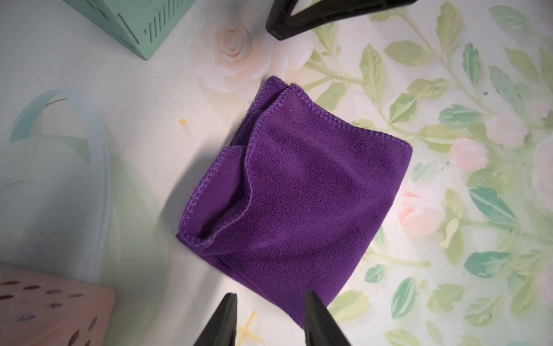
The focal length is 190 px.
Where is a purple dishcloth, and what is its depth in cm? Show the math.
Location: (289, 206)
Edges: (239, 282), (345, 122)
Size in pixels = √((345 − 239)² + (282 − 122)²) = 192 px
Real size ≈ 15.8 cm
Distance = focal length × real size / size in pixels = 190 × 15.8 / 192 = 15.6 cm
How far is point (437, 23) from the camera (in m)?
0.202
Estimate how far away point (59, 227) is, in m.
0.154
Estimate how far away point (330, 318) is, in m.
0.072
